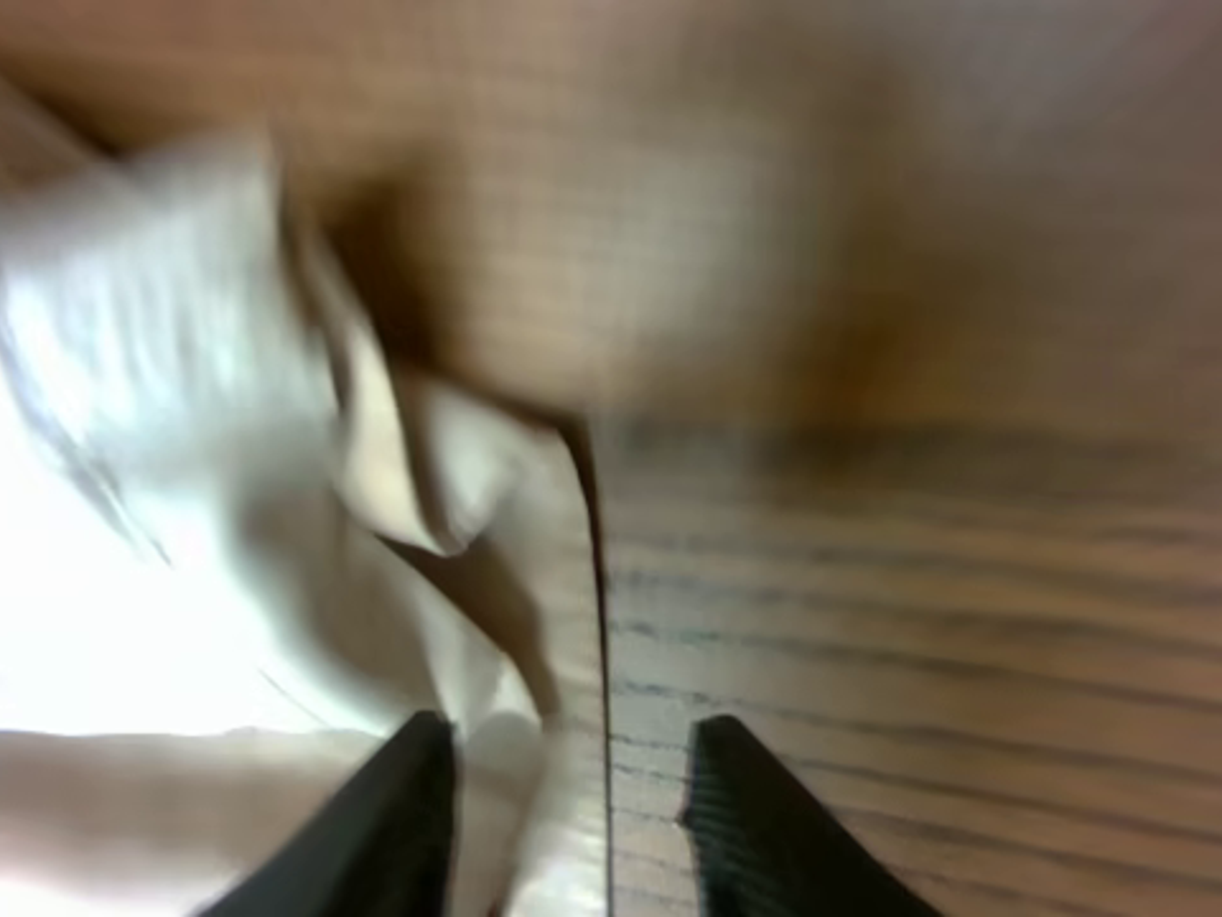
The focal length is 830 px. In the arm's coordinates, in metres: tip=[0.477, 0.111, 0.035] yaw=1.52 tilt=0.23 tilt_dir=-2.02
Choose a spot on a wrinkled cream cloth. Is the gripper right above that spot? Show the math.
Wrinkled cream cloth: pixel (166, 543)
Where the gripper would land: (627, 585)
Error right in the picture ≈ -0.079 m
Error up in the picture ≈ 0.003 m
Picture right, in the arm's axes = (cos(yaw), sin(yaw)) = (cos(1.52), sin(1.52)) = (0.051, 0.999)
Picture up, in the arm's axes = (-sin(yaw), cos(yaw)) = (-0.999, 0.051)
Move = error right × picture right + error up × picture up = -0.079 × (0.051, 0.999) + 0.003 × (-0.999, 0.051) = (-0.007, -0.079) m
New position = tip + move = (0.477, 0.111) + (-0.007, -0.079) = (0.470, 0.032) m
Length of the move = √((-0.007)² + (-0.079)²) = 0.079 m
Lined up (within 0.02 m)? 0.079 ≥ 0.02, so no
